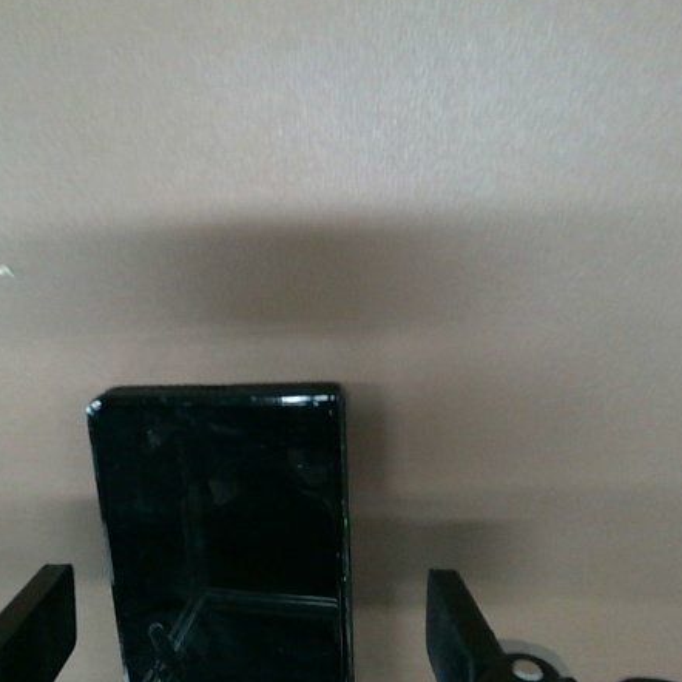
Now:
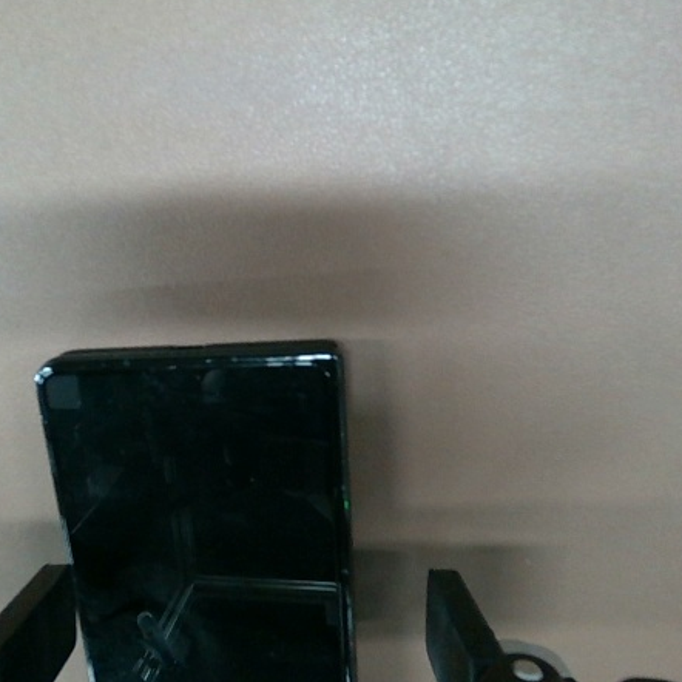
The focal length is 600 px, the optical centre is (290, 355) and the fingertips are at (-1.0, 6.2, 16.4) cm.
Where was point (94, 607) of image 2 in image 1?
[129, 605]
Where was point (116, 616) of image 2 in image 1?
[145, 615]
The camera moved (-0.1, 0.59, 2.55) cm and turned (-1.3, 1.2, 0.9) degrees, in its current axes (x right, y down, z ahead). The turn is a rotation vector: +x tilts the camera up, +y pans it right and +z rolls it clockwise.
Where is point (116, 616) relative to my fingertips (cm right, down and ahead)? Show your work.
Match in image 1: (145, 615)
Lens distortion: small
Without the rotation = (145, 615) rotated by (1.3, -1.2, -0.9) degrees = (137, 603)
Parallax in x = 137 - 116 = 21 px
Pixels from centre = 137 - 290 = -153 px
Depth = (focal length * move right - pixels from centre * move ahead) / parallax = (600 * (-0.1) - (-153) * 2.55) / 21 = (-60 - (-390.15)) / 21 = 330.15 / 21 = 15.7 cm
Right of the camera = (x - centre x) * depth / focal length = (116 - 290) * 15.7 / 600 = -4.6 cm
Down from the camera = (y - centre y) * depth / focal length = (616 - 355) * 15.7 / 600 = 6.8 cm
Offset = (right, down, depth) - fingertips = (-4.6, 6.8, 15.7) - (-1.0, 6.2, 16.4) = (-3.6, 0.6, -0.7) cm
Between the fingers? maybe
